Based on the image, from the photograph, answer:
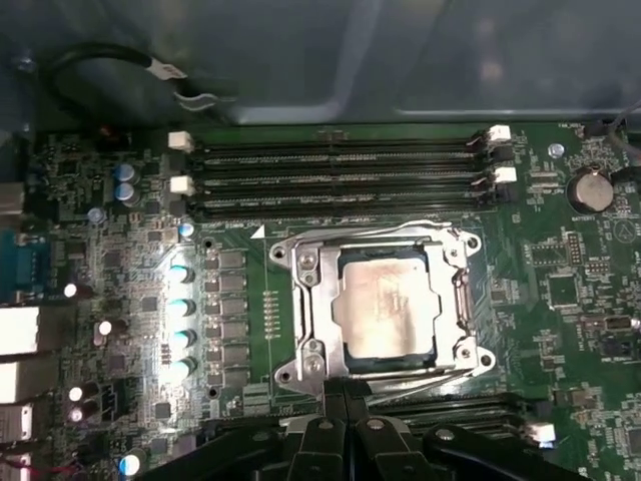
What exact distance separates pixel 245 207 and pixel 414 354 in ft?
0.333

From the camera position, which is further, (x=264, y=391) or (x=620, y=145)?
(x=620, y=145)

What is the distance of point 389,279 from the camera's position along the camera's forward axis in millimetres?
180

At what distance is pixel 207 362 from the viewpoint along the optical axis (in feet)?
0.576

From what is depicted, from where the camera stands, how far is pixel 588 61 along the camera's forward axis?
0.159 meters

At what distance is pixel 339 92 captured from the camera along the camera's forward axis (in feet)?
0.575

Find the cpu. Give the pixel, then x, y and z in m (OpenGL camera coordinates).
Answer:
(386,306), at (0.030, -0.027, -0.178)

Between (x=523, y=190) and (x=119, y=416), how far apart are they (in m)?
0.215

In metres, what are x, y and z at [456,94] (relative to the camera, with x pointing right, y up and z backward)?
(0.063, 0.068, -0.180)

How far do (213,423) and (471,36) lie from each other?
0.599 feet

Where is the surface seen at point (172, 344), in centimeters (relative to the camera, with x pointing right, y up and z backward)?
(-6.1, -4.2, -16.7)

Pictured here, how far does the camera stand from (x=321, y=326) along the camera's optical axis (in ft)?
0.580

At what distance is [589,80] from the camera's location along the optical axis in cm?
17.4

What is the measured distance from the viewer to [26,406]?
0.499ft

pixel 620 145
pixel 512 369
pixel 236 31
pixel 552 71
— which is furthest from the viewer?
pixel 620 145

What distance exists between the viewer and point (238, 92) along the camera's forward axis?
17.2 cm

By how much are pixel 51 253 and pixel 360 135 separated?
152 mm
